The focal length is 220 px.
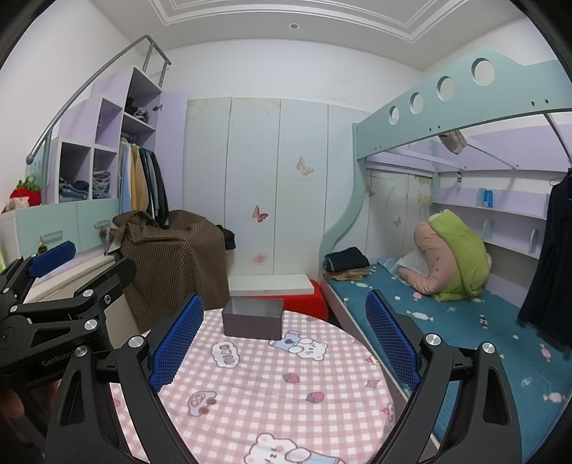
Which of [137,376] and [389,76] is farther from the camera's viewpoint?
[389,76]

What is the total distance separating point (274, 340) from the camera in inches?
19.42

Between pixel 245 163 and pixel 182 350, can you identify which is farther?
pixel 245 163

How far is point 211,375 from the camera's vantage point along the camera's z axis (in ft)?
1.181

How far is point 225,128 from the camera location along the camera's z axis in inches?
62.95

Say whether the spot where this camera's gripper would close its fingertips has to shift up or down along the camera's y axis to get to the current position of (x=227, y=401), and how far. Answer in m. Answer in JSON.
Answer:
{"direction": "down", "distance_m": 0.249}

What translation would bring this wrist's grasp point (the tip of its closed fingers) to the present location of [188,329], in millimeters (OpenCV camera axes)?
(-47, 9, -33)

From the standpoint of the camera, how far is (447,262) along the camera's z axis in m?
1.137

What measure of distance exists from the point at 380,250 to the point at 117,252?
2.033 m

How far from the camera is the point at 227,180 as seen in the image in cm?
167.9

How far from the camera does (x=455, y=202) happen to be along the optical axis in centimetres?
151.7

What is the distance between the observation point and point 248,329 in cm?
49.2

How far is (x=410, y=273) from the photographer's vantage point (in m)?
1.437

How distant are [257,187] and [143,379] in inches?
67.93

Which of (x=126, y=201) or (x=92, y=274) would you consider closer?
(x=92, y=274)

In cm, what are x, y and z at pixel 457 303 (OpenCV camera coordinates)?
(116.8, 43.8, 106.7)

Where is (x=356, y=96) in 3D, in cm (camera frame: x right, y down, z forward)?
(70.4, -130.5, 165.8)

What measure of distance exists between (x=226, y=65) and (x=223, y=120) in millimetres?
582

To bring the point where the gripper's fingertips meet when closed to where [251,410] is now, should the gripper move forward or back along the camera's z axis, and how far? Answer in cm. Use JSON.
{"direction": "forward", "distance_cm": 15.4}

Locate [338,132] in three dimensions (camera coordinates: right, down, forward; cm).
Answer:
(49.3, -89.3, 168.3)

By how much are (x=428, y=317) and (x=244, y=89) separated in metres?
2.136

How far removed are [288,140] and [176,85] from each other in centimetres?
116.7

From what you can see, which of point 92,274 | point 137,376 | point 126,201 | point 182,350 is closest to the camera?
point 137,376

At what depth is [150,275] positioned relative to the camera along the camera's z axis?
0.969m

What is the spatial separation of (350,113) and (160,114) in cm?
163.2

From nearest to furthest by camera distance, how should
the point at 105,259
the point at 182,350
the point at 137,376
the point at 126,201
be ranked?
the point at 137,376
the point at 182,350
the point at 105,259
the point at 126,201

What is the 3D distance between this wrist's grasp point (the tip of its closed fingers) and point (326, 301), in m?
1.633
